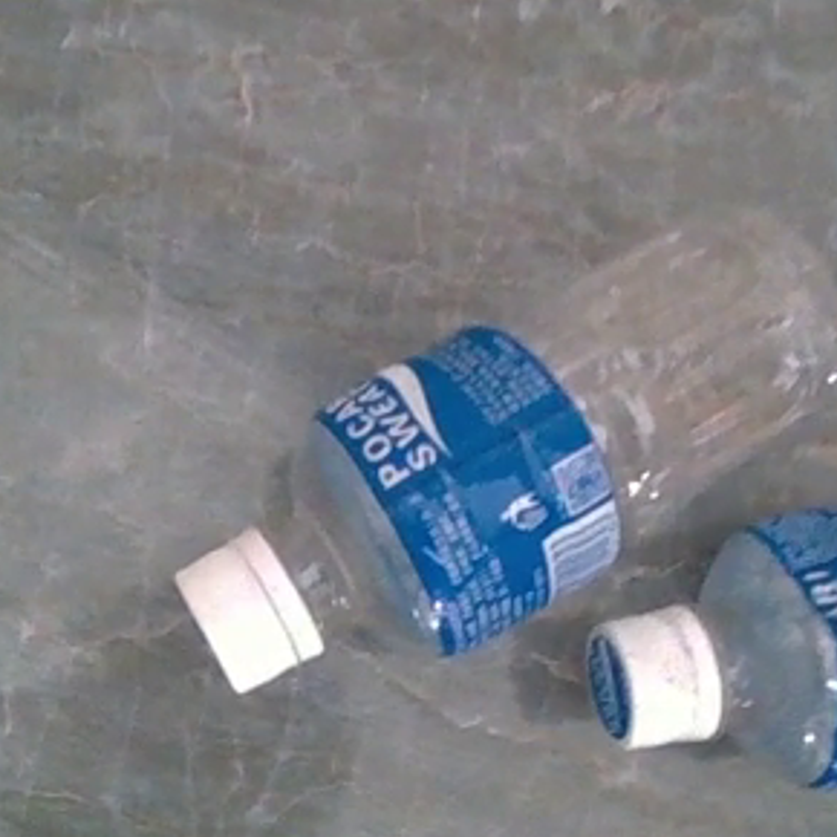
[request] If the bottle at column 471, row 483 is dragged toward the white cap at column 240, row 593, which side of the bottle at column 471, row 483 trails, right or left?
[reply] right
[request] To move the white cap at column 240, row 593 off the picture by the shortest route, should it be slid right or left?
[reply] left
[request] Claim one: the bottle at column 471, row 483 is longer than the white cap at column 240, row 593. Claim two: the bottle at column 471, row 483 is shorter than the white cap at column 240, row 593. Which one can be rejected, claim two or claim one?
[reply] claim two
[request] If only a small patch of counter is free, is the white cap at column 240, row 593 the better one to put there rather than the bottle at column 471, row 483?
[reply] yes
